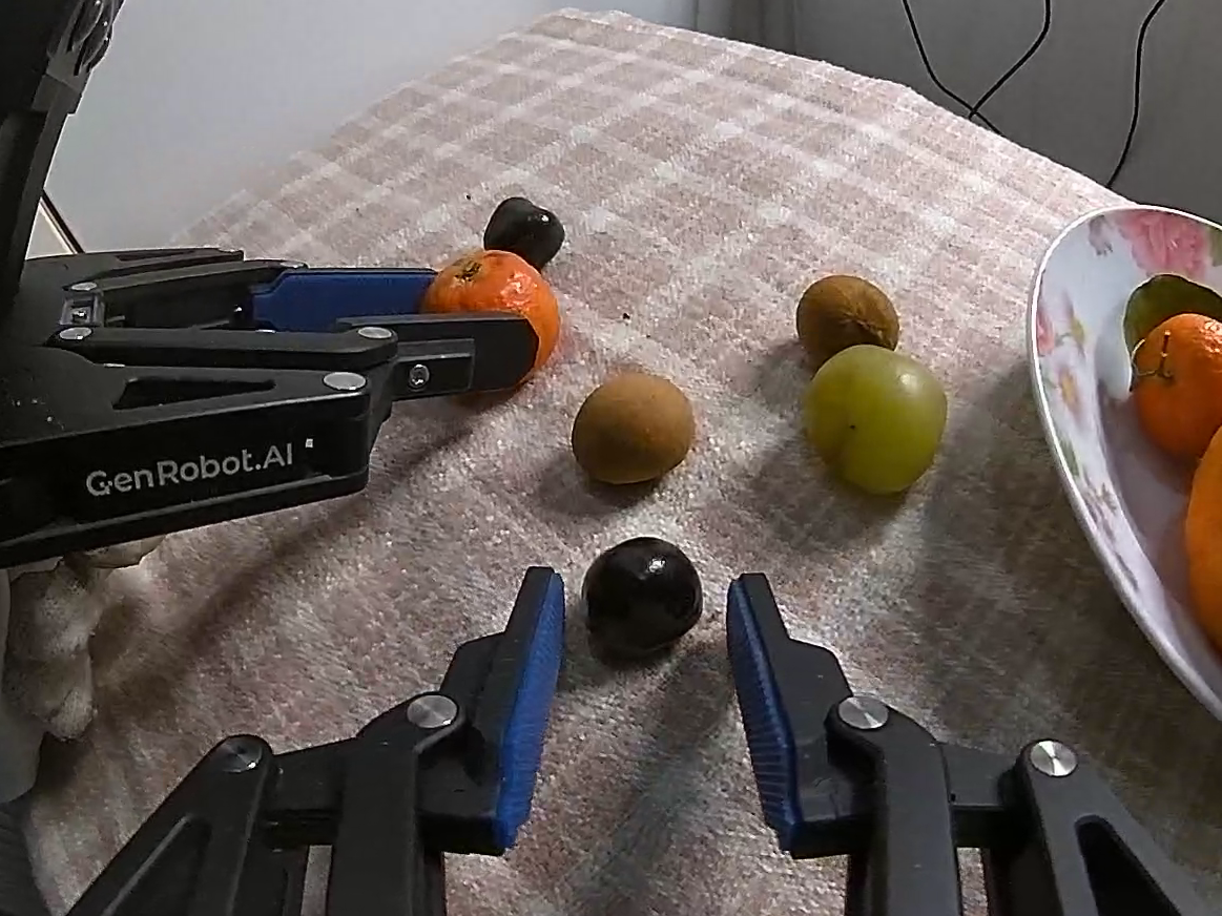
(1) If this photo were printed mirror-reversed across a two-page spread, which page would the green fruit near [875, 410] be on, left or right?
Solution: left
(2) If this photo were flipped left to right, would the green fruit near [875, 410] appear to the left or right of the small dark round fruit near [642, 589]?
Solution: left
